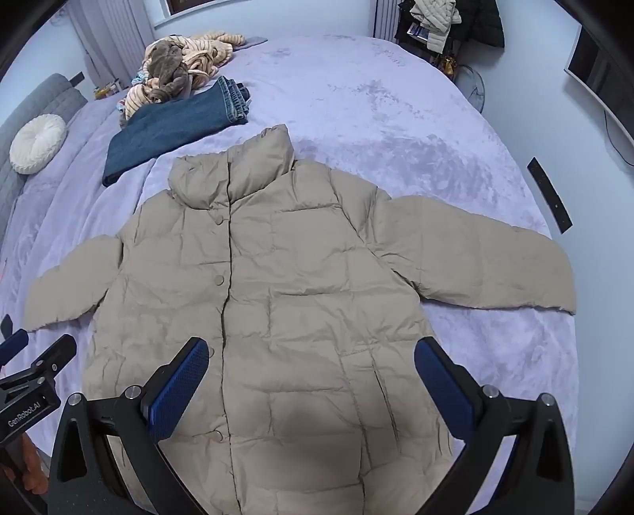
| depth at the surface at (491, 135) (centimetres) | 41.7 |
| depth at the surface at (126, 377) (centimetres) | 24.5 |
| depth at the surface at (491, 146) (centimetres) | 40.2 |
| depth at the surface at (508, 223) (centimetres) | 32.9 |
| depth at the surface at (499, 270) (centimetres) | 28.7 |
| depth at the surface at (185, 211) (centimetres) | 37.0 |
